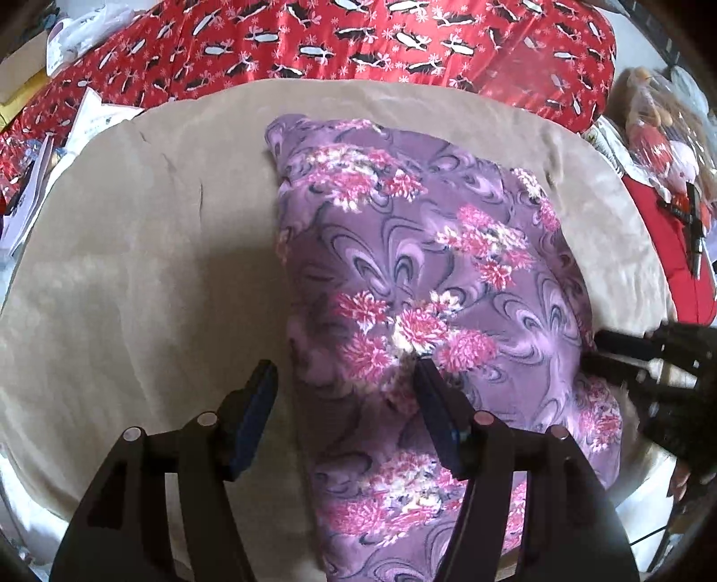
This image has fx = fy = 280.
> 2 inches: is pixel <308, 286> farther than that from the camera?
Yes.
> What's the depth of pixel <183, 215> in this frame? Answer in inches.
~6.6 inches.
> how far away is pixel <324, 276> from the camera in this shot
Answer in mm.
~106 millimeters.
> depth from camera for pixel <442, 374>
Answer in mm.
~102 millimeters.
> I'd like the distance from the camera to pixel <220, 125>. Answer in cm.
~21.9 centimeters.
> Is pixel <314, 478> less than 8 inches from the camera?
Yes.
